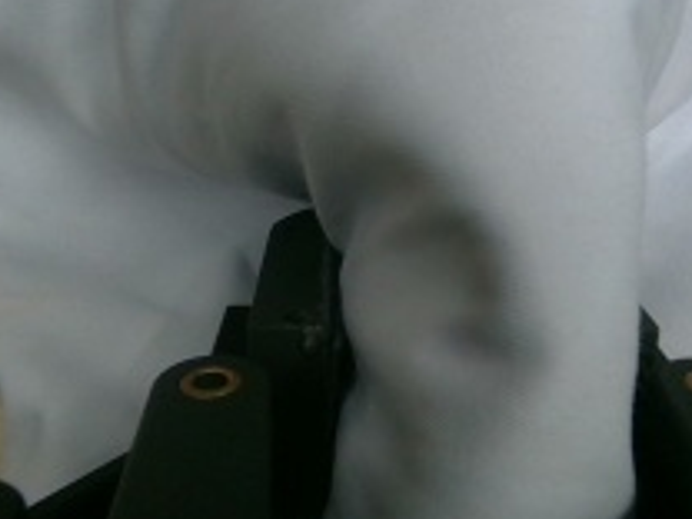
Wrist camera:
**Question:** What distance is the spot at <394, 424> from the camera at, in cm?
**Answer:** 7.3 centimeters

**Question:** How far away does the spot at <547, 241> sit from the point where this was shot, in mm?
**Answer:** 65 millimeters

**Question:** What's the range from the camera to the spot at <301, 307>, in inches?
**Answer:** 3.1 inches

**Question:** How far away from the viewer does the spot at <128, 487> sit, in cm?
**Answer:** 5.9 centimeters

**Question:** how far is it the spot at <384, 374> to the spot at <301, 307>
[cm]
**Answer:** 1.2 centimeters

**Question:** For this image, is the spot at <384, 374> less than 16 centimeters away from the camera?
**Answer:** yes

